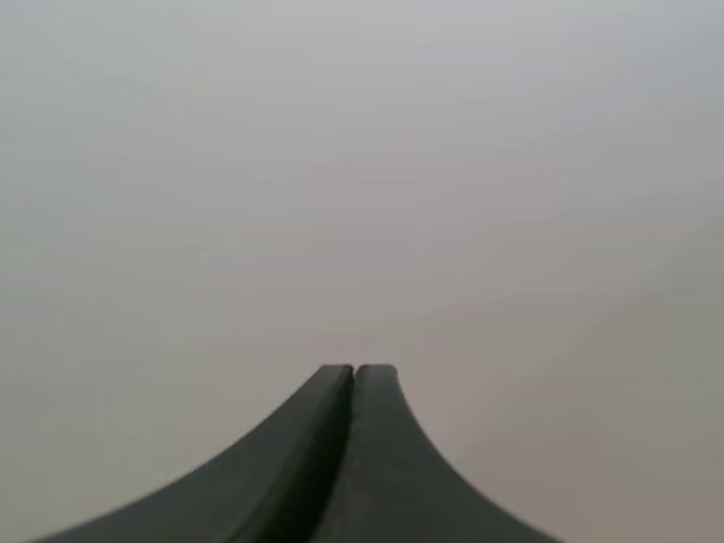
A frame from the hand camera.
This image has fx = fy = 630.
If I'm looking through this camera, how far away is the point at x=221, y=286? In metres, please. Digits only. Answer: 0.519
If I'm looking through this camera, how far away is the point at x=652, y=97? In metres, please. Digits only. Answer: 0.482
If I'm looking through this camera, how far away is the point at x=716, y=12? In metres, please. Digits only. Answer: 0.466
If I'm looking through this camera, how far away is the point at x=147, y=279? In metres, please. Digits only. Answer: 0.518
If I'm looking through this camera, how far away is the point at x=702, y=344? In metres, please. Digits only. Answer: 0.525
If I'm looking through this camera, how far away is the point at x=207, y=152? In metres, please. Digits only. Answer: 0.494
